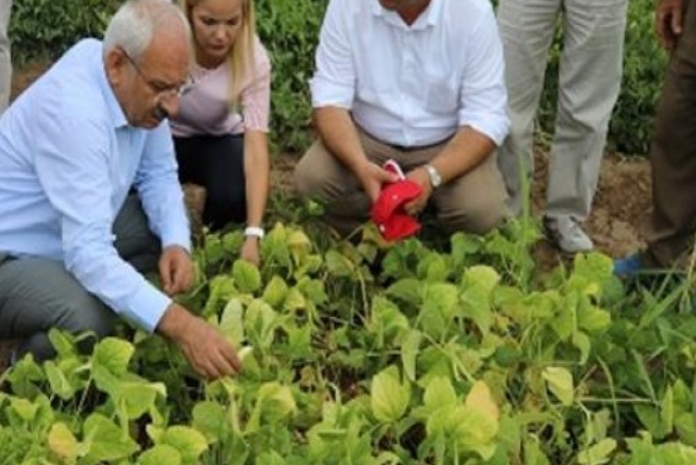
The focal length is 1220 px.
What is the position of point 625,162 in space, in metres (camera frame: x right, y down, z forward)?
(1.15, -0.29, 5.12)

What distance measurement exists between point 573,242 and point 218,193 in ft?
4.22

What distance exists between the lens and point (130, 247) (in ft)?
11.5

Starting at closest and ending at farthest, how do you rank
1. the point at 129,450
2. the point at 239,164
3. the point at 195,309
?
the point at 129,450 < the point at 195,309 < the point at 239,164

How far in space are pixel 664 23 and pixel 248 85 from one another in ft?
4.38

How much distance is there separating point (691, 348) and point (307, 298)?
3.23 ft

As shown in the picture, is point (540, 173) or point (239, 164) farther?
point (540, 173)

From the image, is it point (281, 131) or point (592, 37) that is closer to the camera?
point (592, 37)

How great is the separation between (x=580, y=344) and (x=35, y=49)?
332cm

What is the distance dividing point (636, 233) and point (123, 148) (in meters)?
2.30

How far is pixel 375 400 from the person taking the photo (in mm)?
2656

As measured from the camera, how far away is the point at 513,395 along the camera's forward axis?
2983 millimetres

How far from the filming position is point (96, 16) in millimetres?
5476

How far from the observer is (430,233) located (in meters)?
3.83

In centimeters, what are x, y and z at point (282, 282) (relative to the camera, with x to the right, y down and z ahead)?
(-17, 13, 317)

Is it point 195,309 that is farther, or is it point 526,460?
point 195,309

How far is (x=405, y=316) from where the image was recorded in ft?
10.4

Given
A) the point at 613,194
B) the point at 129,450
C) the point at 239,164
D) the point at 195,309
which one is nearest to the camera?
the point at 129,450

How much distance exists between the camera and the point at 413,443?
2.86m

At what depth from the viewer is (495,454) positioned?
253 centimetres

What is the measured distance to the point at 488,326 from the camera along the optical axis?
9.91ft

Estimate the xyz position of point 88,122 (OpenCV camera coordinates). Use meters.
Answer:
(-0.63, -0.27, 2.94)

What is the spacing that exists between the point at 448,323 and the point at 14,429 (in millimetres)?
1075
